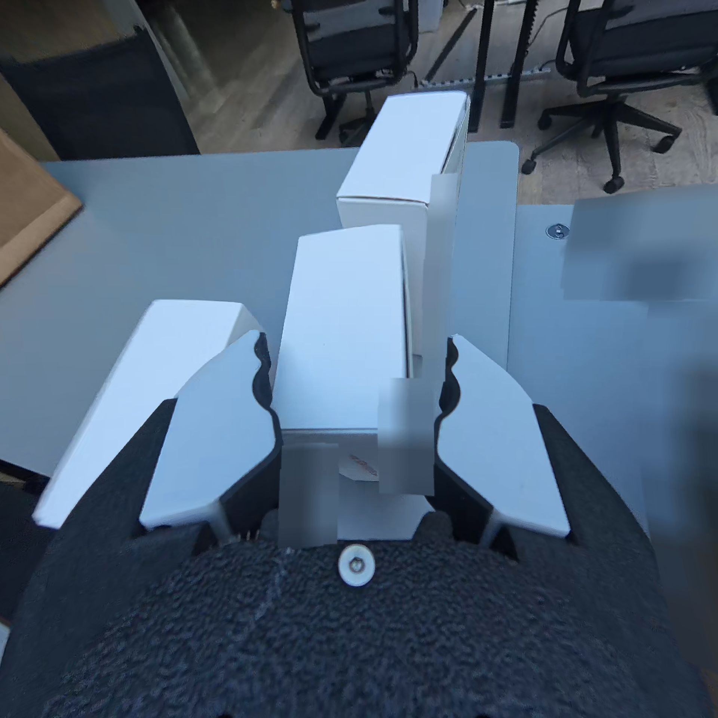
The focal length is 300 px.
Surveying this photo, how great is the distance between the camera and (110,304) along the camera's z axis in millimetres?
440

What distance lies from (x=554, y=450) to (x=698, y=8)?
75.44 inches

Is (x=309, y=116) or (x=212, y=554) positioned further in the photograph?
(x=309, y=116)

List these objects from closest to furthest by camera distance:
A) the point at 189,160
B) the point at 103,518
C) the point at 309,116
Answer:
1. the point at 103,518
2. the point at 189,160
3. the point at 309,116

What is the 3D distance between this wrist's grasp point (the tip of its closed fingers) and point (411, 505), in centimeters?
17.9

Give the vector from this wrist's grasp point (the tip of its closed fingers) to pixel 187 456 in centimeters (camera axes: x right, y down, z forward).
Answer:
(-3.9, 3.4, -7.3)

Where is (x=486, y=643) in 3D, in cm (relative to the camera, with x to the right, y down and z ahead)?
(1.7, 3.9, 4.1)

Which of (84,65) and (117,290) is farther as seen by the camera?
(84,65)

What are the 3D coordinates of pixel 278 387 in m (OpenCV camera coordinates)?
(-0.033, 0.012, 0.122)

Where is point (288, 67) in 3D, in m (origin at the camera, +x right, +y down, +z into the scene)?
(-0.676, -2.794, 2.887)

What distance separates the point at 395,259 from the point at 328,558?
0.113 meters

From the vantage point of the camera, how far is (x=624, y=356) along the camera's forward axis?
37.4 cm

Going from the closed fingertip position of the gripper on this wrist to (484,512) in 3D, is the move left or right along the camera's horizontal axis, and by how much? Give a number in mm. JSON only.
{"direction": "right", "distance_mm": 26}

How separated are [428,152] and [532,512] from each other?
18.9 cm

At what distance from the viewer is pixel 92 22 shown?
2417 mm

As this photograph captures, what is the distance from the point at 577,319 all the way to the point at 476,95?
226.2 centimetres

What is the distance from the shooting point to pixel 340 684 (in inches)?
1.48

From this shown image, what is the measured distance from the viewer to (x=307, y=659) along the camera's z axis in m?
0.039

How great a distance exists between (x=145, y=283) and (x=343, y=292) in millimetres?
443

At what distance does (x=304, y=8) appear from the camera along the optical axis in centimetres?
130.7

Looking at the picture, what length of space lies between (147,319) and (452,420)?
0.158 meters

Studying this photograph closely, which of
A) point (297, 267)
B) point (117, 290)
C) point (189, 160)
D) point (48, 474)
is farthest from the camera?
point (189, 160)

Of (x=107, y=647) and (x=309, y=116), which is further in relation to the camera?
(x=309, y=116)

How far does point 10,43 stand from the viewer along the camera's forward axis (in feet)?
6.629

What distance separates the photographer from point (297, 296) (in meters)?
0.142

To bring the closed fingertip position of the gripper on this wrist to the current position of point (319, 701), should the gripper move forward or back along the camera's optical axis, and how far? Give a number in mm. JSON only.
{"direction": "back", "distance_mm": 106}

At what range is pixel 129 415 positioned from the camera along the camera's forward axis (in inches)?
5.13
